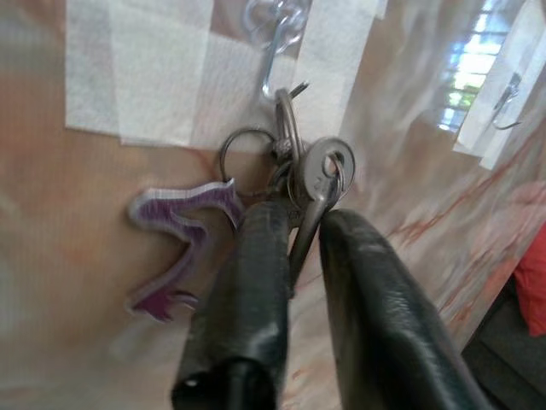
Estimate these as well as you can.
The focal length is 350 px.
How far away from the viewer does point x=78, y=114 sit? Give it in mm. 84 millimetres
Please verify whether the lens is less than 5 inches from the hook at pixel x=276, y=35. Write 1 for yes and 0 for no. 1
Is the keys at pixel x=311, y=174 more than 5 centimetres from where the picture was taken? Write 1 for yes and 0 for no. 1
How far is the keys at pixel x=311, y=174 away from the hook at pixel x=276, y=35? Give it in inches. 1.8 inches
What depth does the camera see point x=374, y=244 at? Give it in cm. 7.5 centimetres
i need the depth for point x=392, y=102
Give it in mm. 157 millimetres
